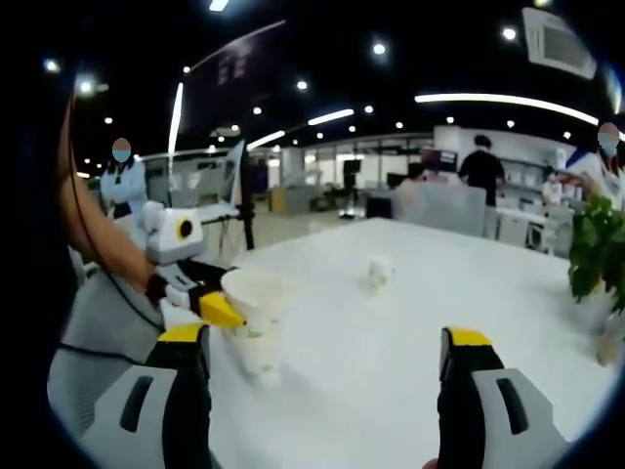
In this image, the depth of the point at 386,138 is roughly 529.5 cm.
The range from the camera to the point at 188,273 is 23.1 cm.
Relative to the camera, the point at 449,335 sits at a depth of 8.8 cm.
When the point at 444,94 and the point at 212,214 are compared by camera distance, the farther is the point at 444,94.
